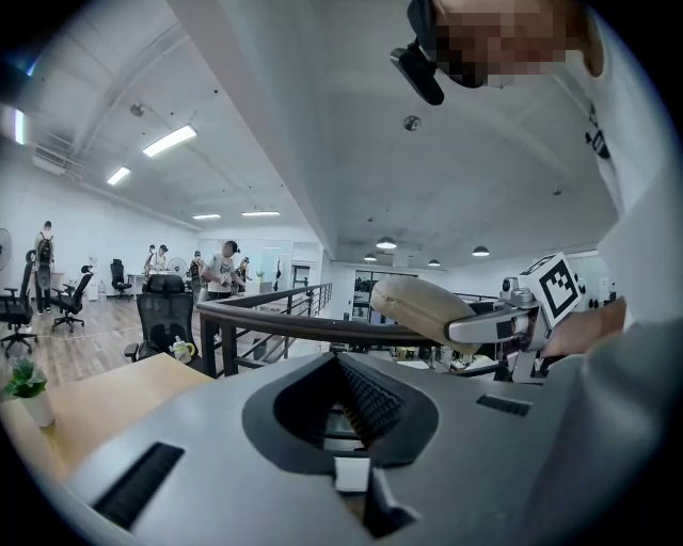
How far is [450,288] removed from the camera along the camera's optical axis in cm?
703.4

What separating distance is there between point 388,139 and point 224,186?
172.02 inches

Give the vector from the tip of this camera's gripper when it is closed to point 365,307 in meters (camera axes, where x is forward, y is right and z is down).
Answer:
(7.144, 1.182, 1.578)

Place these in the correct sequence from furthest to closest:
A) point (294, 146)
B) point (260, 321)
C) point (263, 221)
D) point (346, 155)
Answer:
1. point (263, 221)
2. point (346, 155)
3. point (294, 146)
4. point (260, 321)

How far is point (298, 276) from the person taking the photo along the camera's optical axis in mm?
5673

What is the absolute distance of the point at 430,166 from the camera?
273.4 cm

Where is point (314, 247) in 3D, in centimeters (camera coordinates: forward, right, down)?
(575.2, -92.3, -89.2)

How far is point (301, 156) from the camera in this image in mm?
1444

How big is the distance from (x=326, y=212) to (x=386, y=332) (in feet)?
10.503

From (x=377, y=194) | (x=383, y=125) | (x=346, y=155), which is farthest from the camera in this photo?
(x=377, y=194)

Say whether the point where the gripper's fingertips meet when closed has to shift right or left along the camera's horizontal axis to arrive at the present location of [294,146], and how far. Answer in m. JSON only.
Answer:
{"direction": "left", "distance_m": 0.423}

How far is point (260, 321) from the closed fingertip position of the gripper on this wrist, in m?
0.601

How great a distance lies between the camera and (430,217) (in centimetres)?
477.1

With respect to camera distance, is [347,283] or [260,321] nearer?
[260,321]

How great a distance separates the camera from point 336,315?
23.506 feet

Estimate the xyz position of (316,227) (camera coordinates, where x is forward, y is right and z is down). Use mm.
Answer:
(3167, -471, -908)

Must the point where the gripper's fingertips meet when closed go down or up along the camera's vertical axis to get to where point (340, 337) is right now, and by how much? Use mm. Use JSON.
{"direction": "down", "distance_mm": 195}

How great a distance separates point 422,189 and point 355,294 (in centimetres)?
507.1

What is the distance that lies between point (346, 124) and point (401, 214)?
3.489m

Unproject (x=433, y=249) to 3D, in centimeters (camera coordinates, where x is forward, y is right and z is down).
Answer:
(733.1, 470.6, -117.4)

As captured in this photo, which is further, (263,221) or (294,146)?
(263,221)

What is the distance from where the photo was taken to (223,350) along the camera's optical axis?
601mm

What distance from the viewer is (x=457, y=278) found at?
267.47 inches

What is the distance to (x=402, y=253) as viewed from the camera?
6994 mm

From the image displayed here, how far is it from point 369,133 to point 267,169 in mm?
2417

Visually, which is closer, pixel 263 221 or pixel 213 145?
pixel 213 145

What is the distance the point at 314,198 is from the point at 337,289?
5.370m
